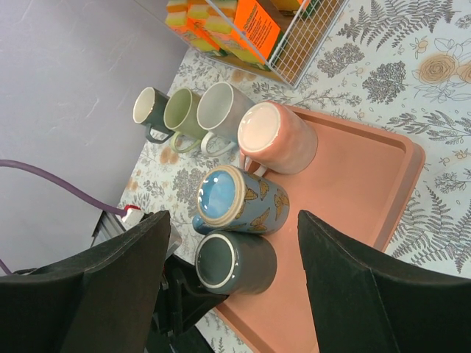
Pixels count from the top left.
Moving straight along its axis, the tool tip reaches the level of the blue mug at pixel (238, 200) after 13 cm.
